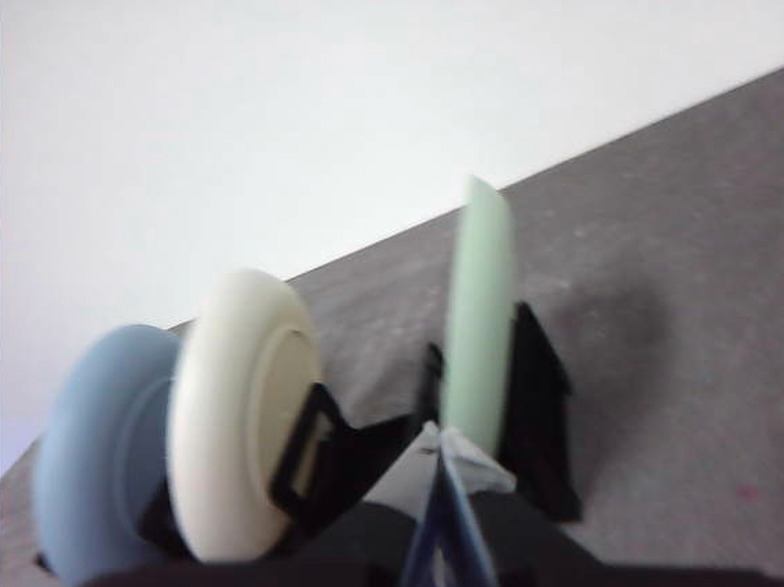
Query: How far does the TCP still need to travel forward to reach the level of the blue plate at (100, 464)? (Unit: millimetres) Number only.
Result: 224
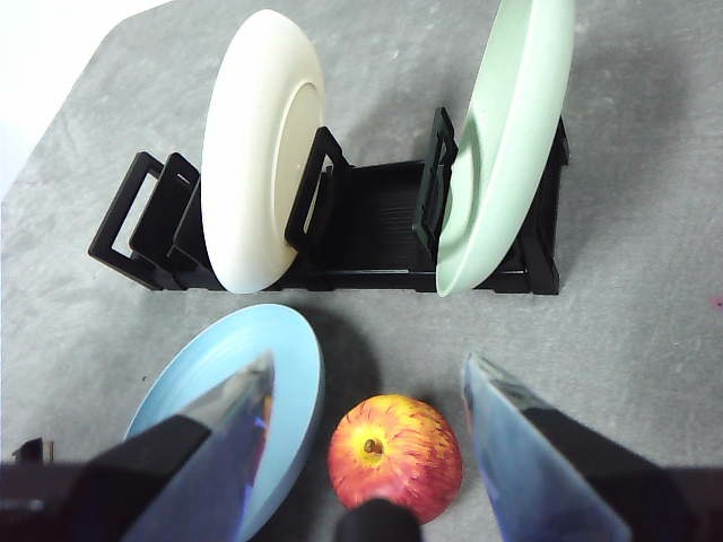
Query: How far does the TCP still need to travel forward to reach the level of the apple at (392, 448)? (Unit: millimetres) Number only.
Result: 101
